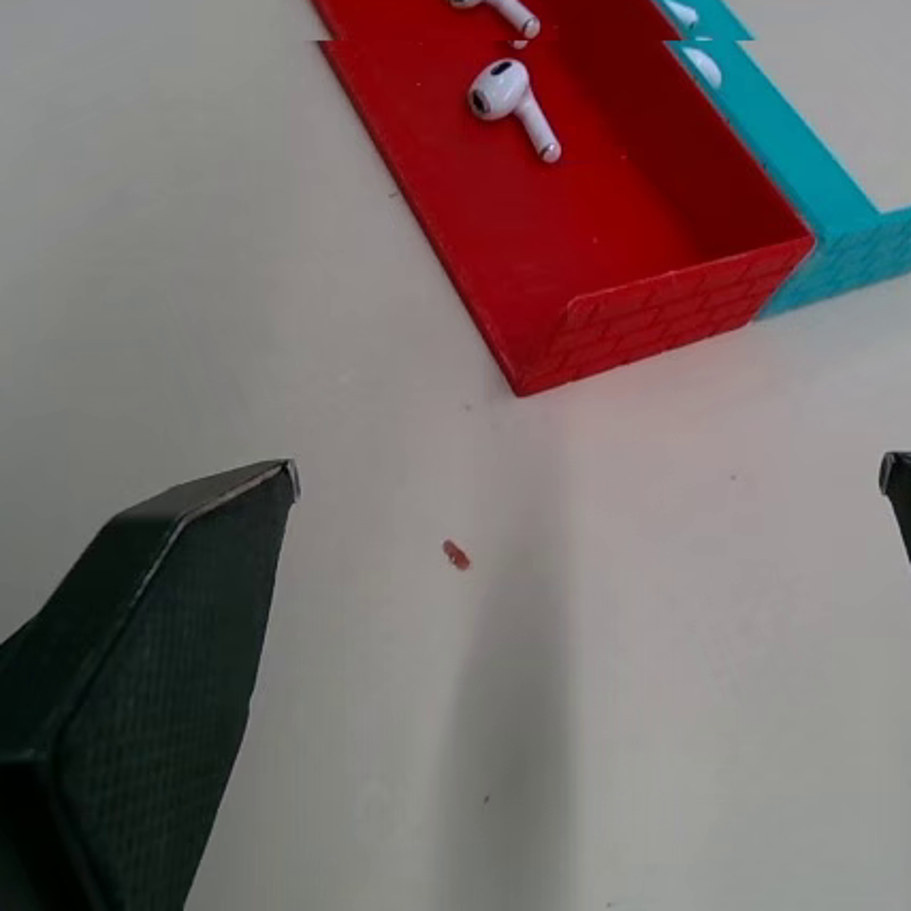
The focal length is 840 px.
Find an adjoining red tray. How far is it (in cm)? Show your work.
Pixel: (636, 248)
Opposite edges: (400, 180), (670, 28)
Size in pixels = √((670 − 400)² + (180 − 28)²) = 310 px
Real size ≈ 9.3 cm
Distance from the camera = focal length × real size ÷ size in pixels = 840 × 9.3 ÷ 310 = 25.2 cm
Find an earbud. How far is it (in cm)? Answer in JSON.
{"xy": [500, 94], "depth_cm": 24.5}
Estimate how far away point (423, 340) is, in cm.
21.0
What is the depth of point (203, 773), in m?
0.072
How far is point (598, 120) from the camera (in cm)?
27.4
